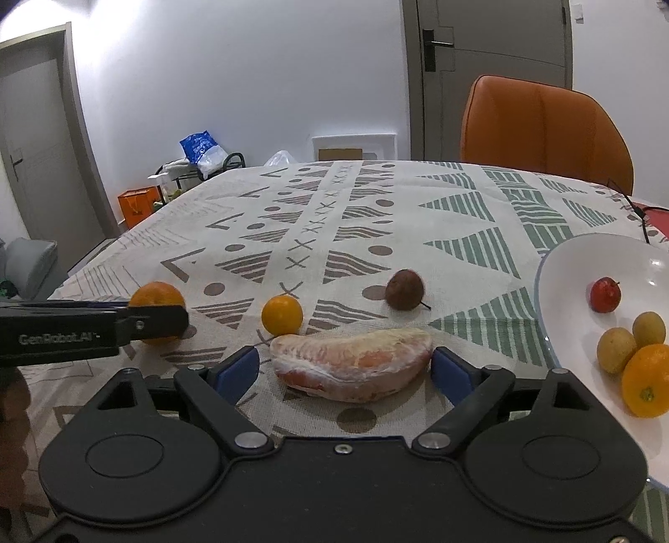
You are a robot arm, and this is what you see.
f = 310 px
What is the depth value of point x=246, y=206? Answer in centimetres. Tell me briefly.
The range from the camera to point x=246, y=206 is 35.1 centimetres.
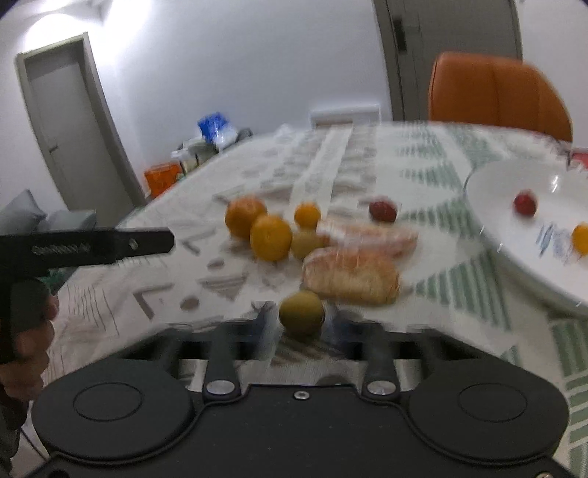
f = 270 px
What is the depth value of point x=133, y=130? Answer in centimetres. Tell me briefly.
The range from the camera to point x=133, y=130 is 216.5 centimetres.
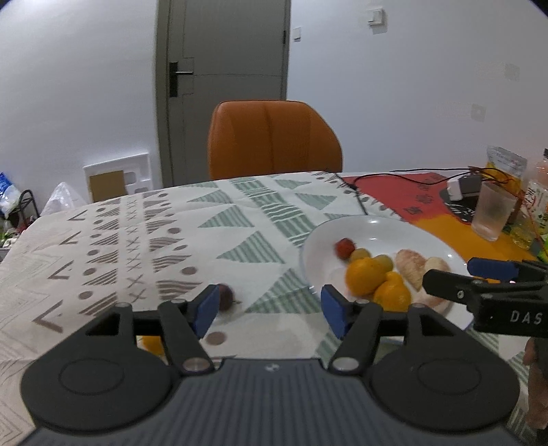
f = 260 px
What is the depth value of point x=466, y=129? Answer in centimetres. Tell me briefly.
The range from the camera to point x=466, y=129 is 60.3 centimetres.
